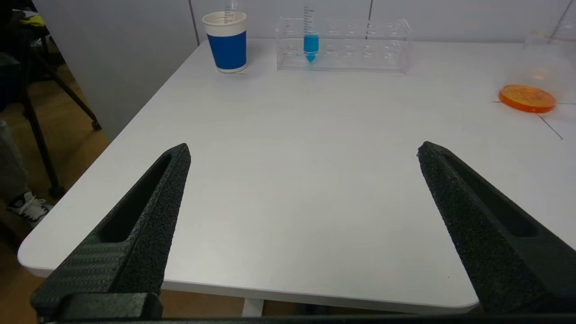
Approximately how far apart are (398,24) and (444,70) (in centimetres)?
18.6

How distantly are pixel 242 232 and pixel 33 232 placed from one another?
0.205 metres

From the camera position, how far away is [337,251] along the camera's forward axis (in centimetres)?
26.0

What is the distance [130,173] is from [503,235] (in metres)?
0.360

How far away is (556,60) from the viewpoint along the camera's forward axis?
516 millimetres

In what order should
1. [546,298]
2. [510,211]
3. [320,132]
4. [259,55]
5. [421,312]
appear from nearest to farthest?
1. [546,298]
2. [510,211]
3. [421,312]
4. [320,132]
5. [259,55]

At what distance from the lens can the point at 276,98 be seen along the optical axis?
467mm

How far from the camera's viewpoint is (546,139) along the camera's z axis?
0.368m

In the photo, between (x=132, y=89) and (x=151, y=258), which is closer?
(x=151, y=258)

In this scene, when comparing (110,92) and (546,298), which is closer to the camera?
(546,298)

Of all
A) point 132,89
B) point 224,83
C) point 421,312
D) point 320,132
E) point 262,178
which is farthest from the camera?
point 132,89

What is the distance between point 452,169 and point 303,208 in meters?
0.207

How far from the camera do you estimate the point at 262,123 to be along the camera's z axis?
1.359 ft

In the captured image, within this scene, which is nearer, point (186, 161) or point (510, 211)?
point (510, 211)

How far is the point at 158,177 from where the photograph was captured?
0.098m

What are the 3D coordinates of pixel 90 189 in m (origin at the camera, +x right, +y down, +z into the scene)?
(-0.220, 0.034, 0.325)

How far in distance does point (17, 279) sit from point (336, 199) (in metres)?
1.385

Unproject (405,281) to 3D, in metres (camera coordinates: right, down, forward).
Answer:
(0.099, 0.100, 0.236)

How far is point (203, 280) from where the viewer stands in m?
0.243

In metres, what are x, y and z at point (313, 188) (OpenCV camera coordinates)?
(0.031, 0.032, 0.318)

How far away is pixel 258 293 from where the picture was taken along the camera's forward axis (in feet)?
0.779

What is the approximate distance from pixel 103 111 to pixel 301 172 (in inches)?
36.47

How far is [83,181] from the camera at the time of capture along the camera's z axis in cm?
33.4
